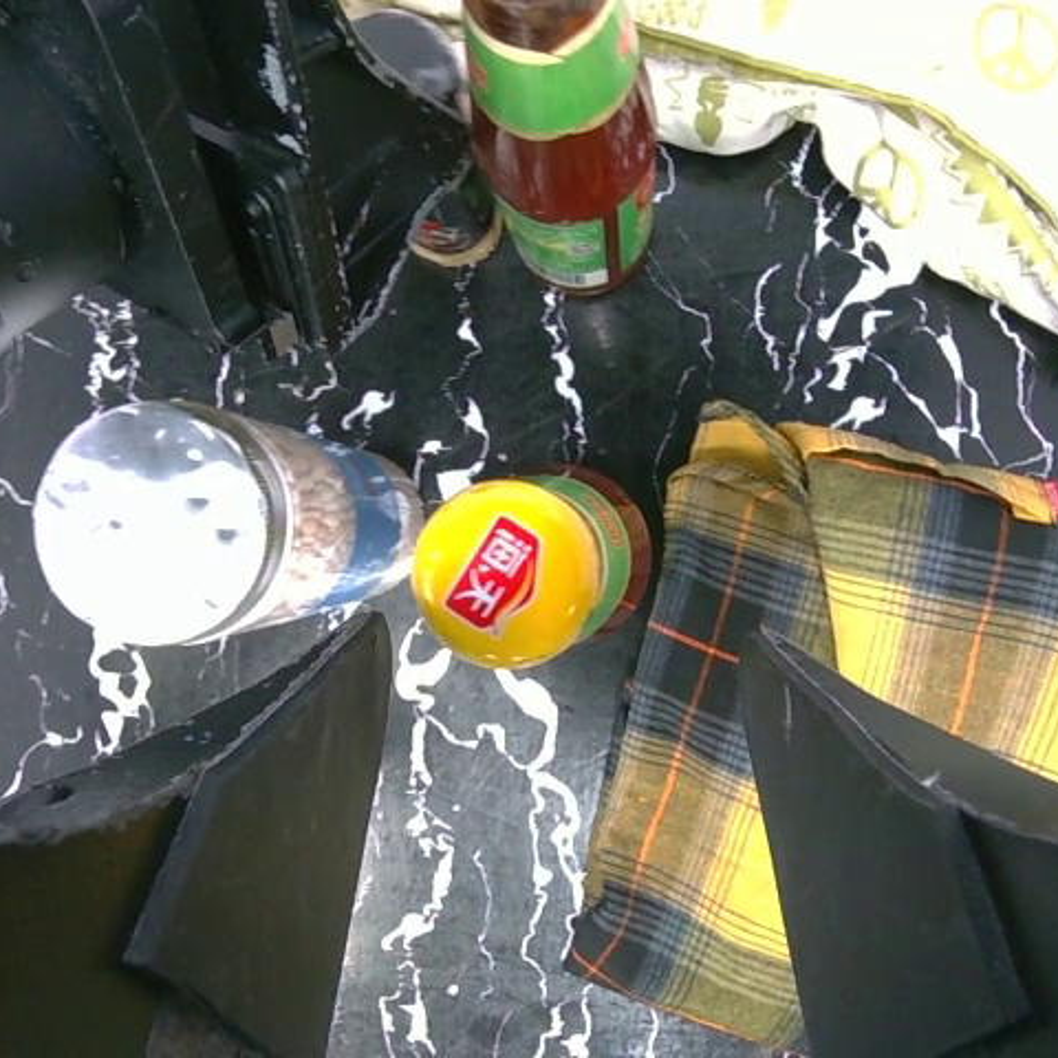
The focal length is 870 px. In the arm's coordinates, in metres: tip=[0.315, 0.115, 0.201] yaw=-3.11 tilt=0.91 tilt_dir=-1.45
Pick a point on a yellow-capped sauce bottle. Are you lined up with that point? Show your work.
Yellow-capped sauce bottle: at (560, 89)
Going straight down, the gripper lands at: (556, 650)
Gap right in the image ≈ -0.002 m
Gap up in the image ≈ 0.120 m
Image right, in the arm's axes = (cos(yaw), sin(yaw)) = (cos(-3.11), sin(-3.11)) = (-1.000, -0.032)
Image up, in the arm's axes = (-sin(yaw), cos(yaw)) = (0.032, -1.000)
Move = gap right × image right + gap up × image up = -0.002 × (-1.000, -0.032) + 0.120 × (0.032, -1.000) = (0.006, -0.120) m
New position = tip + move = (0.315, 0.115) + (0.006, -0.120) = (0.321, -0.005) m
Distance to move = √(0.006² + (-0.120)²) = 0.120 m
Lined up (within 0.02 m)? 0.120 ≥ 0.02, so no
